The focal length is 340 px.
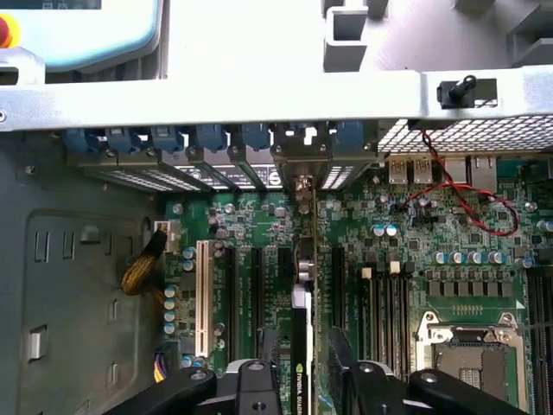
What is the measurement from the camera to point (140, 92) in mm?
121

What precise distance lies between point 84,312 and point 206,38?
0.245 metres

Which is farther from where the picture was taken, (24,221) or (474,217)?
(474,217)

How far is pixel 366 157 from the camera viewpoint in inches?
6.15

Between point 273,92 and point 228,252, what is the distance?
6.46 inches

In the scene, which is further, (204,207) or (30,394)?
(204,207)

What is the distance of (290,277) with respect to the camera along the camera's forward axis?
0.261 m

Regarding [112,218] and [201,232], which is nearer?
[112,218]

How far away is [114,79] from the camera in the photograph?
30.3 centimetres

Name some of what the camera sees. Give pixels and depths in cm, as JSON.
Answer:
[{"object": "gpu", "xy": [302, 346], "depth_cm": 18.2}]

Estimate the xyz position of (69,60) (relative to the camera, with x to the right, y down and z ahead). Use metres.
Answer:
(-0.165, -0.120, 0.268)

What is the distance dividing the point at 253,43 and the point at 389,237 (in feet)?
0.668

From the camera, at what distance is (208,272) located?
0.255 metres

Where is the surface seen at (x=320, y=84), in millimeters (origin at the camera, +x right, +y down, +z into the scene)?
(15, -44, 117)

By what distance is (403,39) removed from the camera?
0.284m

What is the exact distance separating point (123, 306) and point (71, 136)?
4.77 inches

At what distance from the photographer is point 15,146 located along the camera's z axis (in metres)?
0.138

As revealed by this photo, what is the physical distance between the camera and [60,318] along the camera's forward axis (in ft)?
0.536
